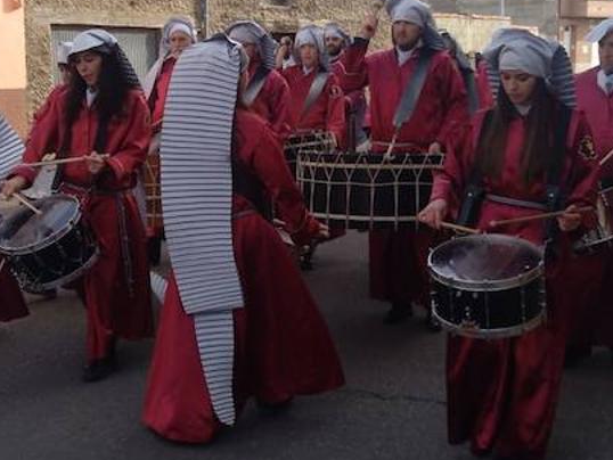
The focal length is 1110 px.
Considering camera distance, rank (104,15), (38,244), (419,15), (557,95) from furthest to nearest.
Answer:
(104,15), (419,15), (38,244), (557,95)

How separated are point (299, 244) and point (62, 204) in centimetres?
143

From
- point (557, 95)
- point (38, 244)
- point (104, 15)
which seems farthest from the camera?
point (104, 15)

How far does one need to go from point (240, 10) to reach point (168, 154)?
19510 millimetres

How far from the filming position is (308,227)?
493 cm

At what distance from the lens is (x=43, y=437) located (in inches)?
200

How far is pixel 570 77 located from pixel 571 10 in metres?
49.5

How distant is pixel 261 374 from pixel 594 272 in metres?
1.59

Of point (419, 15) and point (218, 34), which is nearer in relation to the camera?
point (218, 34)

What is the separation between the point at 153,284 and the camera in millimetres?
5722

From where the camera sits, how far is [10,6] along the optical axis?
19.8m

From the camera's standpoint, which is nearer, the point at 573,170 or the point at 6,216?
the point at 573,170

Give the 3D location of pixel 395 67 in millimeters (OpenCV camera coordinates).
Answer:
(547, -998, 6812)

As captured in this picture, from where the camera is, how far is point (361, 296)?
26.1 ft

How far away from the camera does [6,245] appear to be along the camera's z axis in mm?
5560

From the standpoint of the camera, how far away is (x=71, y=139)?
596cm

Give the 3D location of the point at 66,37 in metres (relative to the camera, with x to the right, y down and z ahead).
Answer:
(-4.60, -3.71, 21.03)

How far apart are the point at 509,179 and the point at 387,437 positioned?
1.34 metres

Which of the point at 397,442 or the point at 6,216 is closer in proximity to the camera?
the point at 397,442

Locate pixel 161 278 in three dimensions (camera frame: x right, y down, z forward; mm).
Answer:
(-728, 242, 5517)

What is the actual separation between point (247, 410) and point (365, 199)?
1256 mm

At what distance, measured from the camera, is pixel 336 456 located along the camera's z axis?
191 inches

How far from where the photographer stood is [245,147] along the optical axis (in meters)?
4.87
